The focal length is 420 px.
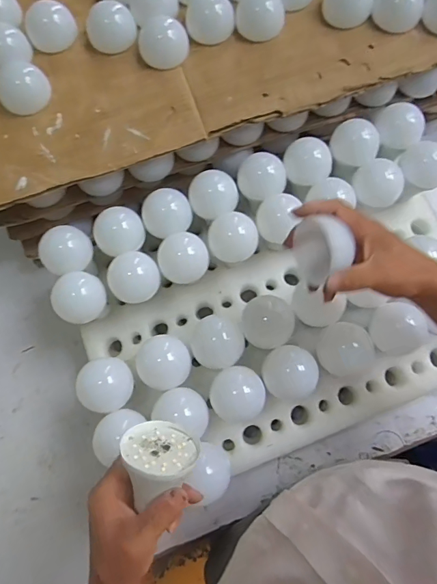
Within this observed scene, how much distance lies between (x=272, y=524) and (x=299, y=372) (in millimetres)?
163

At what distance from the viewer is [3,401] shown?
0.64m

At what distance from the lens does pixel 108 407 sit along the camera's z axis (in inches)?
19.77

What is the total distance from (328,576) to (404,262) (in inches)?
10.27

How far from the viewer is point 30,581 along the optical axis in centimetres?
57.7

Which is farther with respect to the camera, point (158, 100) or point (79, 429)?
point (79, 429)

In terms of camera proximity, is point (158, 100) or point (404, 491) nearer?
point (404, 491)

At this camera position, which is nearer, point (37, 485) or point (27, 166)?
point (27, 166)

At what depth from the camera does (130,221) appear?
0.56 metres

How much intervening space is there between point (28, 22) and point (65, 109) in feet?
0.43

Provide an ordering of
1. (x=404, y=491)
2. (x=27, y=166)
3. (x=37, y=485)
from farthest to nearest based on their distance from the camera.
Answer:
(x=37, y=485) → (x=27, y=166) → (x=404, y=491)

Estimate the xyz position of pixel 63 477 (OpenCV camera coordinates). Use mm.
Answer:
(-224, 269, 612)

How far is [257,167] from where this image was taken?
569 millimetres

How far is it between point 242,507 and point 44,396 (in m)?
0.33

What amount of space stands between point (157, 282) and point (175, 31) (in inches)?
13.11

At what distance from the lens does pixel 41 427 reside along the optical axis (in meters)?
0.63

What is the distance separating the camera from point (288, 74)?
1.856 ft

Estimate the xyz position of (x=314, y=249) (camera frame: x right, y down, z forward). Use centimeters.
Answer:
(9.5, -4.2, 41.9)

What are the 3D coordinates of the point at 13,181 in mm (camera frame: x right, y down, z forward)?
(-259, -139, 533)

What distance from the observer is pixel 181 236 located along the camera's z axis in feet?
1.80

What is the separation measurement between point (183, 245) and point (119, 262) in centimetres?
8.4

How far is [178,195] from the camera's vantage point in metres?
0.57

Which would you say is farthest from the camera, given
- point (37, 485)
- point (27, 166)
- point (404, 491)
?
point (37, 485)
